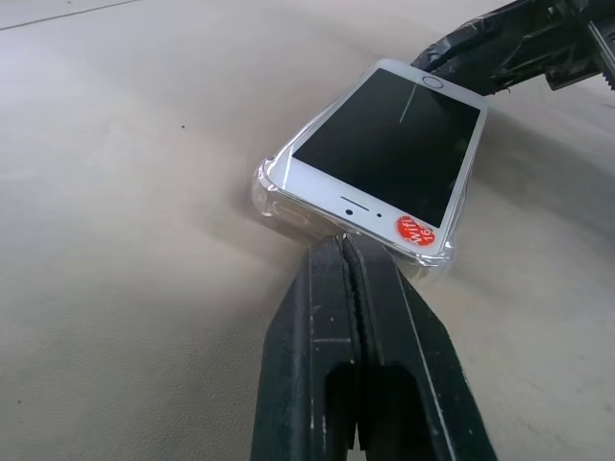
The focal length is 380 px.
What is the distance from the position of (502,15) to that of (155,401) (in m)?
0.19

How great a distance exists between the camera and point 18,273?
8.9 centimetres

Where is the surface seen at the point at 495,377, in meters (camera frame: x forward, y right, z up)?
(0.098, 0.049, -0.038)

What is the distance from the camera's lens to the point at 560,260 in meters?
0.13

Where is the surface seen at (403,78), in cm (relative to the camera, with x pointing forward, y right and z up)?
(16.5, 4.1, 6.7)

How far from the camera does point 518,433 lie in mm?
89

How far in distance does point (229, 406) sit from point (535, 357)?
8.4 centimetres

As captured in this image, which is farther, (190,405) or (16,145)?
(16,145)

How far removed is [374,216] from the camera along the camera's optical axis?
10.7 cm

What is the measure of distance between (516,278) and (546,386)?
3.6 cm

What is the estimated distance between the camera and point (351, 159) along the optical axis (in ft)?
0.40

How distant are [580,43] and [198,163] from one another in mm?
157

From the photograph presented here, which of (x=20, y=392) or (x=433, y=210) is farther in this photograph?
(x=433, y=210)

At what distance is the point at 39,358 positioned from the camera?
79 millimetres

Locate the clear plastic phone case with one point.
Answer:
(274, 188)

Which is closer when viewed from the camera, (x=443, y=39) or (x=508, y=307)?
(x=508, y=307)

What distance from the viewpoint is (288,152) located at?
0.12 metres

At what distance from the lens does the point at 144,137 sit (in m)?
0.13
